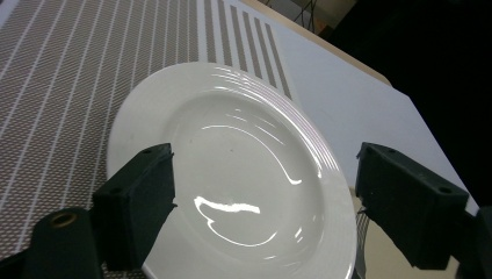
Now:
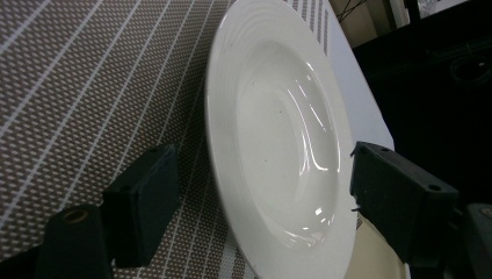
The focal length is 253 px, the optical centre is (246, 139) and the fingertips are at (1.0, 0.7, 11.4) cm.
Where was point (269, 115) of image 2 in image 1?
[219, 159]
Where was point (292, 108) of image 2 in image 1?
[247, 138]
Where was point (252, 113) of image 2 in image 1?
[197, 168]
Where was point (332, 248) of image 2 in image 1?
[327, 258]
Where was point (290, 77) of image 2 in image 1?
[229, 115]
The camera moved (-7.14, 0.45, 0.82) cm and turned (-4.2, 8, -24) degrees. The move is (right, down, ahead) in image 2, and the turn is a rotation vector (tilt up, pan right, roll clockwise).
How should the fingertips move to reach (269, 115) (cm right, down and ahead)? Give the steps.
In image 1: (219, 159)
Lens distortion: small
Corrected for the turn = (219, 159) rotated by (4.2, -8, 24) degrees = (181, 121)
Disparity in x = 181 - 269 = -88 px
Pixels from centre = 181 - 246 = -65 px
Depth = (focal length * move right - pixels from centre * move ahead) / disparity = (253 * (-7.14) - (-65) * 0.82) / (-88) = (-1806.42 - (-53.3)) / (-88) = -1753.12 / (-88) = 19.9 cm
Right of the camera = (x - centre x) * depth / focal length = (269 - 246) * 19.9 / 253 = 1.8 cm
Down from the camera = (y - centre y) * depth / focal length = (115 - 139) * 19.9 / 253 = -1.9 cm
From the fingertips = (right, down, depth) - fingertips = (1.8, -1.9, 19.9) - (1.0, 0.7, 11.4) = (0.8, -2.6, 8.5) cm
Would the fingertips close on that exact spot? no
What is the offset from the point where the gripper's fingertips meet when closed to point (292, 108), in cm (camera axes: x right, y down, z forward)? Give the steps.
In image 1: (247, 138)
Lens distortion: small
Corrected for the turn = (247, 138) rotated by (4.2, -8, 24) degrees = (217, 113)
Disparity in x = 217 - 292 = -75 px
Pixels from centre = 217 - 246 = -29 px
Depth = (focal length * move right - pixels from centre * move ahead) / disparity = (253 * (-7.14) - (-29) * 0.82) / (-75) = (-1806.42 - (-23.78)) / (-75) = -1782.64 / (-75) = 23.8 cm
Right of the camera = (x - centre x) * depth / focal length = (292 - 246) * 23.8 / 253 = 4.3 cm
Down from the camera = (y - centre y) * depth / focal length = (108 - 139) * 23.8 / 253 = -2.9 cm
From the fingertips = (right, down, depth) - fingertips = (4.3, -2.9, 23.8) - (1.0, 0.7, 11.4) = (3.3, -3.6, 12.4) cm
Would the fingertips close on that exact spot? no
